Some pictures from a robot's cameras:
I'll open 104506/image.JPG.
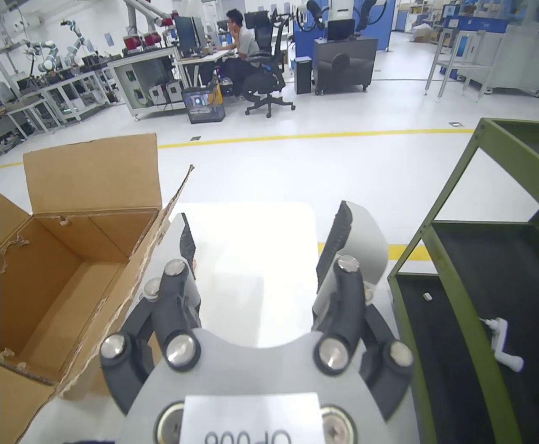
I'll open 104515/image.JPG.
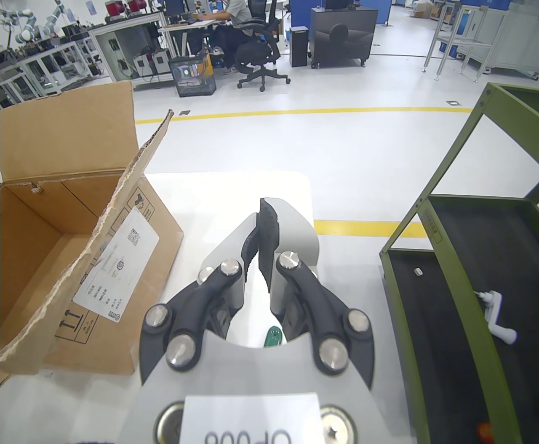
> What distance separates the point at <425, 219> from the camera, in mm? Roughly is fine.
571 millimetres.
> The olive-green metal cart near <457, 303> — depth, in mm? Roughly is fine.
Roughly 427 millimetres from the viewpoint.
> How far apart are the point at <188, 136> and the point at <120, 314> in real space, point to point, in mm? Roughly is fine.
That's roughly 1956 millimetres.
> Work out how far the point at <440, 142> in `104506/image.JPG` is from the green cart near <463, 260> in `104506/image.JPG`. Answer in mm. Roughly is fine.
The distance is about 1773 millimetres.
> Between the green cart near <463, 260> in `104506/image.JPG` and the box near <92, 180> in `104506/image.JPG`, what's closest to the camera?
It looks like the box is nearer.
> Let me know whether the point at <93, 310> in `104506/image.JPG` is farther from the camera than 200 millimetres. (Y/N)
Y
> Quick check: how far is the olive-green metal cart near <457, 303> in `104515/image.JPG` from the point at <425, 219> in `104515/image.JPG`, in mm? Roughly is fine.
About 240 millimetres.
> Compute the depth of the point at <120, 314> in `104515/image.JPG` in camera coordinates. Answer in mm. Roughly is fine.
Maybe 241 millimetres.
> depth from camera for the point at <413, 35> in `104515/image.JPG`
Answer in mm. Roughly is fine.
Its depth is about 3502 millimetres.
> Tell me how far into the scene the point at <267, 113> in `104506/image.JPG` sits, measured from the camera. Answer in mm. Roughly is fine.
About 2685 millimetres from the camera.
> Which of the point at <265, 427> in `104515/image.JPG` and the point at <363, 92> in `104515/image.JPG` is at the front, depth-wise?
The point at <265, 427> in `104515/image.JPG` is closest.
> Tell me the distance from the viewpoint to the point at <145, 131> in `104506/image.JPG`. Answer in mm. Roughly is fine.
Roughly 2816 millimetres.
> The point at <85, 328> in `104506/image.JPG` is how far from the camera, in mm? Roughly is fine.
About 359 millimetres from the camera.
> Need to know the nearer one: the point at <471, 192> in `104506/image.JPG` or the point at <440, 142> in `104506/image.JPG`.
I'd say the point at <471, 192> in `104506/image.JPG`.
